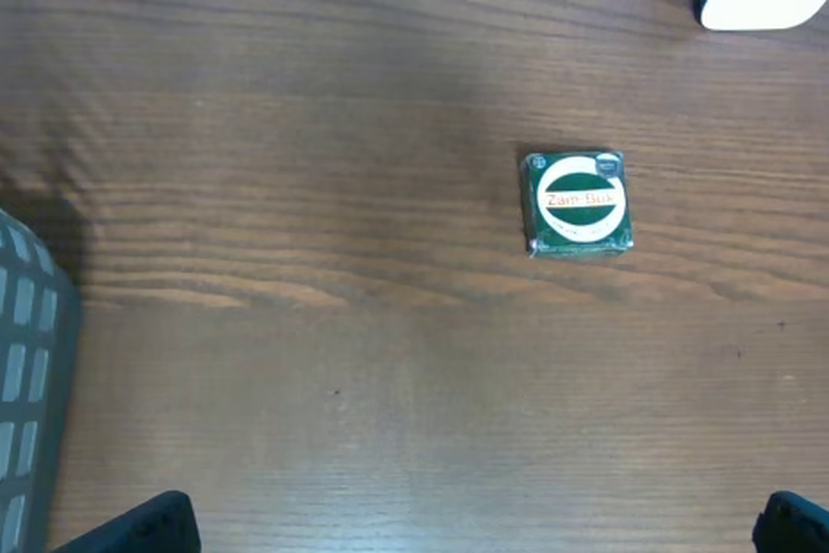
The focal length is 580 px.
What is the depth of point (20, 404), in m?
0.279
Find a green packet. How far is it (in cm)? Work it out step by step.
Location: (576, 204)
Endpoints: (574, 152), (579, 255)
Size in pixels = sqrt((579 - 574)^2 + (255 - 152)^2) = 103 px
True size: about 6.8 cm
Depth = focal length * true size / size in pixels = 580 * 6.8 / 103 = 38.3 cm
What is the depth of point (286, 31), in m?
0.397
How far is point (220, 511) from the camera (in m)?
0.343
